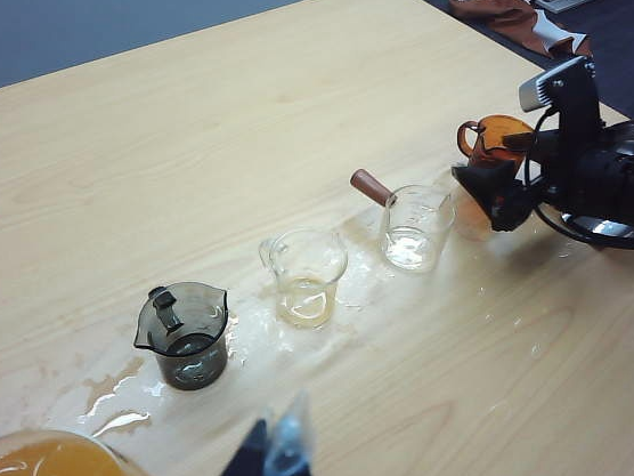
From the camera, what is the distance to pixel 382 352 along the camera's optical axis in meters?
0.41

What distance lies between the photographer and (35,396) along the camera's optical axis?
14.63 inches

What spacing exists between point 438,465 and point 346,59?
520mm

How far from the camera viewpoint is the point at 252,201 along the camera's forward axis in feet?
1.68

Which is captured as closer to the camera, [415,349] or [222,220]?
[415,349]

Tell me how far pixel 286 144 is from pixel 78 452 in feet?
1.45

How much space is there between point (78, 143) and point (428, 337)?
1.334 feet

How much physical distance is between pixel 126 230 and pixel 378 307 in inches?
9.42

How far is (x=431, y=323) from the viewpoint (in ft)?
1.42

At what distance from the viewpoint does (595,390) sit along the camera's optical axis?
40.2cm

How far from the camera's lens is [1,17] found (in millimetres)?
1496

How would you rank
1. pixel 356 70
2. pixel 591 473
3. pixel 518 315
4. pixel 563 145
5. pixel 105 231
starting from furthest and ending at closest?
pixel 356 70 → pixel 105 231 → pixel 518 315 → pixel 563 145 → pixel 591 473

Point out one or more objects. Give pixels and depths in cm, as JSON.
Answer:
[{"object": "goblet", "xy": [40, 475], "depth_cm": 16.3}]

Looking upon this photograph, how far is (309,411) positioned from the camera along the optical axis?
0.38 meters

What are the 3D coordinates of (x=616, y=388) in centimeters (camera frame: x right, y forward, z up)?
(23.3, 40.4, -11.7)

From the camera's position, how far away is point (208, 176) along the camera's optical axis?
0.53m

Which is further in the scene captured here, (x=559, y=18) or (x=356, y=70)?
(x=559, y=18)

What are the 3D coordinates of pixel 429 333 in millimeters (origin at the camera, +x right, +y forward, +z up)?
(92, 426, -79)
